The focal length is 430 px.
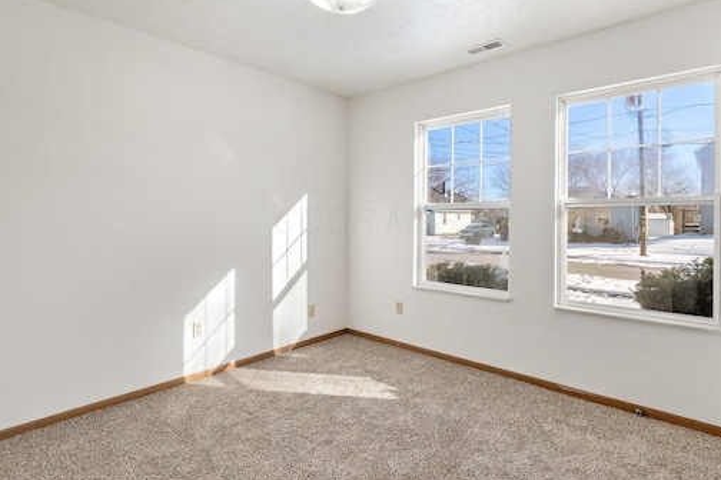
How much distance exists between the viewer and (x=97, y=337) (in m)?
2.81

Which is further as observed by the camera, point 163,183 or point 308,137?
point 308,137

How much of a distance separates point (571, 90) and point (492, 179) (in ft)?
2.90

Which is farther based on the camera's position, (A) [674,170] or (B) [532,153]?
(B) [532,153]

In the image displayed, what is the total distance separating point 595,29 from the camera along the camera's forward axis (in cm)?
281

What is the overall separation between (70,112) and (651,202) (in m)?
3.65

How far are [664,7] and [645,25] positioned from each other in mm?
134

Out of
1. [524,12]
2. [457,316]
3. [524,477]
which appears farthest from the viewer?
[457,316]

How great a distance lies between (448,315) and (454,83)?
1990 mm

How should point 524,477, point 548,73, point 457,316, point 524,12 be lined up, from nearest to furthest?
point 524,477
point 524,12
point 548,73
point 457,316

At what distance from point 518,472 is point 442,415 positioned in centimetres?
65

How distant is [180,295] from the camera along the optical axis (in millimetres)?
3213

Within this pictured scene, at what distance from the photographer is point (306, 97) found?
13.3 feet

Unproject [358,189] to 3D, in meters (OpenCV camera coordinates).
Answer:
(-0.02, -0.53, 4.41)

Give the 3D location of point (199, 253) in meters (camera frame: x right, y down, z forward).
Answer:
(-1.22, 0.10, 3.31)

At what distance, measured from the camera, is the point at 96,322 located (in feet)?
9.16

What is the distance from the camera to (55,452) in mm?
2336

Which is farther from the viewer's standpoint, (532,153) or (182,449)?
(532,153)

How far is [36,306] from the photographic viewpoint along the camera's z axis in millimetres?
2545

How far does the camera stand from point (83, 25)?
8.66 ft

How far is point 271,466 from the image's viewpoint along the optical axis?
2.22 meters

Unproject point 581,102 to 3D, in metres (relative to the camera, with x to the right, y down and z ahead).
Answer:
(1.57, -0.98, 3.01)

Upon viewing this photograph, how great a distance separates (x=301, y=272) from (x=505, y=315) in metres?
1.85
